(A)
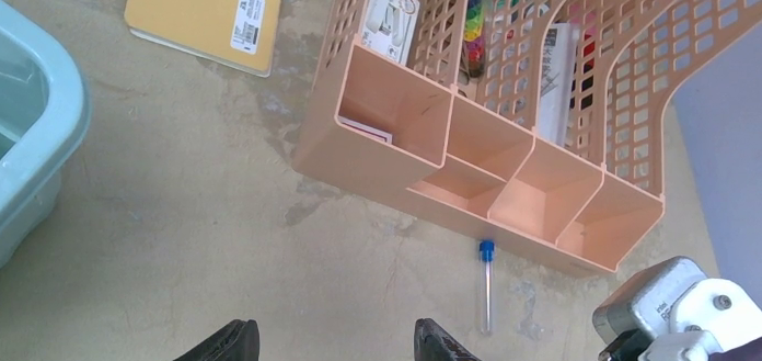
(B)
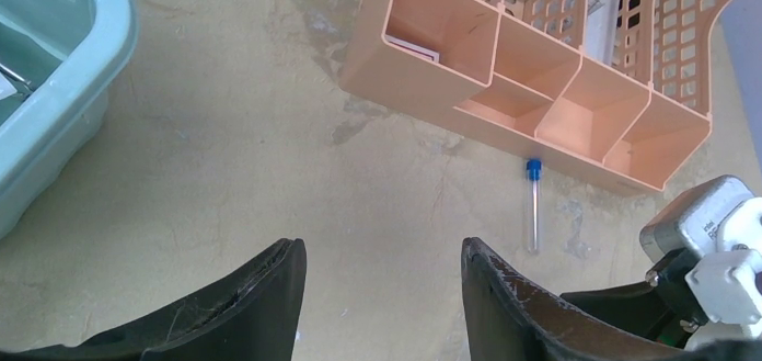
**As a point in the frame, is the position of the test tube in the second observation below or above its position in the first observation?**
Above.

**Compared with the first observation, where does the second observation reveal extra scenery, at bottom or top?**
Bottom.

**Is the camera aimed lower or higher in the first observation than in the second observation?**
Higher.

